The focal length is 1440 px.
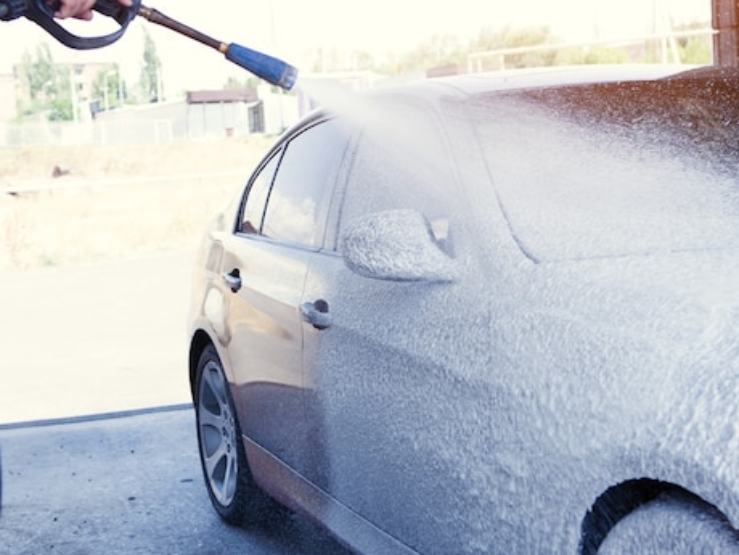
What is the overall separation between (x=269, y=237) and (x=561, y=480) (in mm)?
2400

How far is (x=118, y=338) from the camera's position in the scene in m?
11.7

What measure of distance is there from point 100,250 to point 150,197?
13.9 meters

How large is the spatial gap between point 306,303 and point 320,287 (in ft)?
0.26

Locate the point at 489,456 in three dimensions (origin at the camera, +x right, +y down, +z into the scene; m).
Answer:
(0.25, 0.37, 3.02)

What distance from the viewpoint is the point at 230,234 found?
218 inches

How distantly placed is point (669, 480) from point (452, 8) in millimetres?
61783

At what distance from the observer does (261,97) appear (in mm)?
70579

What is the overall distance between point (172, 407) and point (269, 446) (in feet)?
11.8

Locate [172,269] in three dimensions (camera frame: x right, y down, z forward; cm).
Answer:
(-248, -10, 1812)

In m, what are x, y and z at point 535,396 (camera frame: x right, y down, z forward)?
(0.33, 0.24, 2.88)

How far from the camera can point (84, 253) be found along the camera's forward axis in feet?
85.1

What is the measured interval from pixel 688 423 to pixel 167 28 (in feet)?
6.13

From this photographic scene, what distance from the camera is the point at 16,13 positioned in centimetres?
337

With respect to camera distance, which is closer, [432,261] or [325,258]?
[432,261]

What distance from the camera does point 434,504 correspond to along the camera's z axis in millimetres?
3309

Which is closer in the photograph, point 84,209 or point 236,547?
point 236,547

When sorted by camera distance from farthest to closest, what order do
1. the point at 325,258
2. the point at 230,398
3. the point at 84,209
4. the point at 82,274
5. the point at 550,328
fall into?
the point at 84,209 → the point at 82,274 → the point at 230,398 → the point at 325,258 → the point at 550,328

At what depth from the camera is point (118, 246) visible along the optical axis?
27.7m

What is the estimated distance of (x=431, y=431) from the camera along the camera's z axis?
329cm

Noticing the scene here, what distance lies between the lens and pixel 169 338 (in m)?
11.5

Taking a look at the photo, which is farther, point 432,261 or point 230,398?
point 230,398

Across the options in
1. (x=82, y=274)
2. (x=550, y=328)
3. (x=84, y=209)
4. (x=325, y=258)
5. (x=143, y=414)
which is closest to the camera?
(x=550, y=328)
